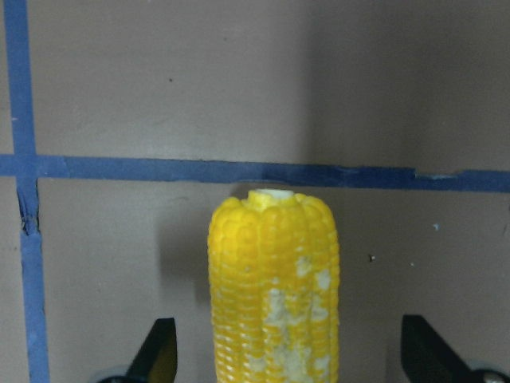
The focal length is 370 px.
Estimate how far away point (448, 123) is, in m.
0.164
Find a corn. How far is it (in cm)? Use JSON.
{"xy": [273, 239], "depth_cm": 12.6}
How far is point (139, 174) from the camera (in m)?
0.166
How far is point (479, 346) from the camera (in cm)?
18.1
